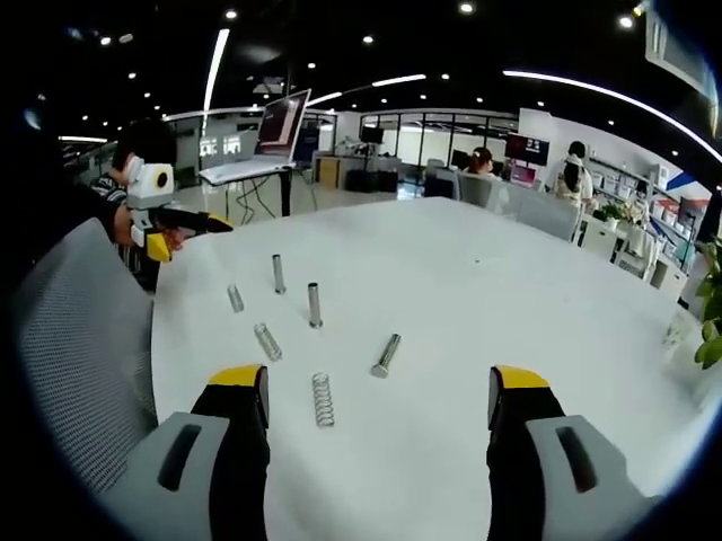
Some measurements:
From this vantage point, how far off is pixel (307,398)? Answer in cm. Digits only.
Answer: 19.5
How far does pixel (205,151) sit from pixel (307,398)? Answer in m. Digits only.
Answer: 6.022
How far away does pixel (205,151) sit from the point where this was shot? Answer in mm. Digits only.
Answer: 4047
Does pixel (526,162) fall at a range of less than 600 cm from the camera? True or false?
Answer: True.
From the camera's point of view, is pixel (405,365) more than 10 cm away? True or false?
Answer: True.
